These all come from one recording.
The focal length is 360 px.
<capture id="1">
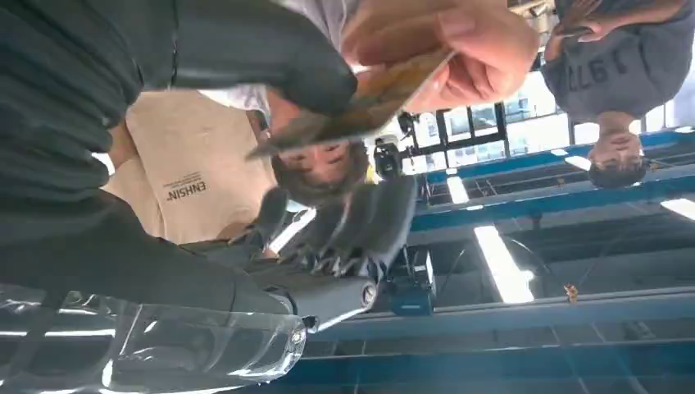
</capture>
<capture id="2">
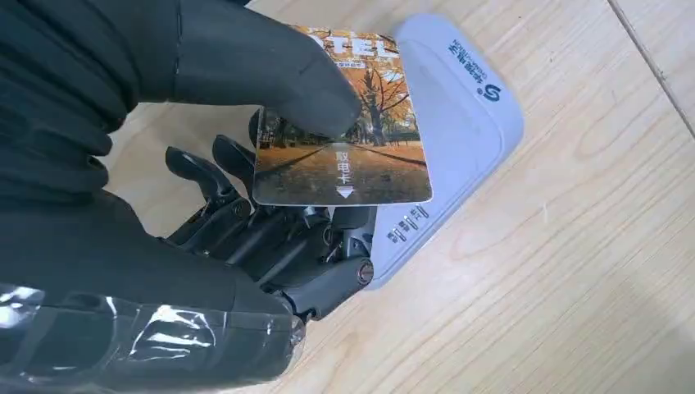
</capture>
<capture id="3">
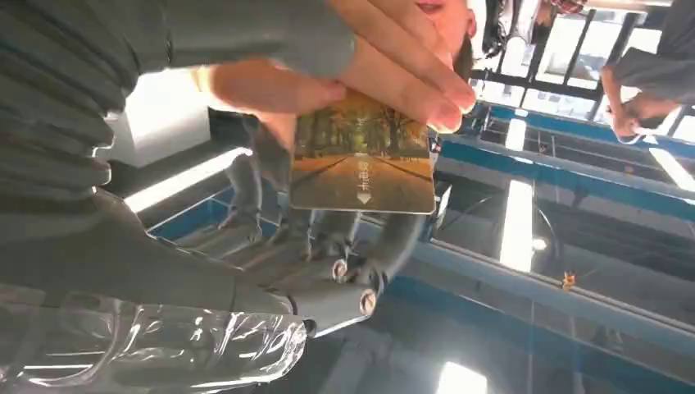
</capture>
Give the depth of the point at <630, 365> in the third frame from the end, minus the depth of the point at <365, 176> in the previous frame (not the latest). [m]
1.70
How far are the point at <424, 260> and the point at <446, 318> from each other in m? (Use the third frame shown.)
0.41
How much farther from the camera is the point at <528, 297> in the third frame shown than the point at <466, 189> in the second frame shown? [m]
2.00
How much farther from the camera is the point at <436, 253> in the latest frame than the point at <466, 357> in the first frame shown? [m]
0.35
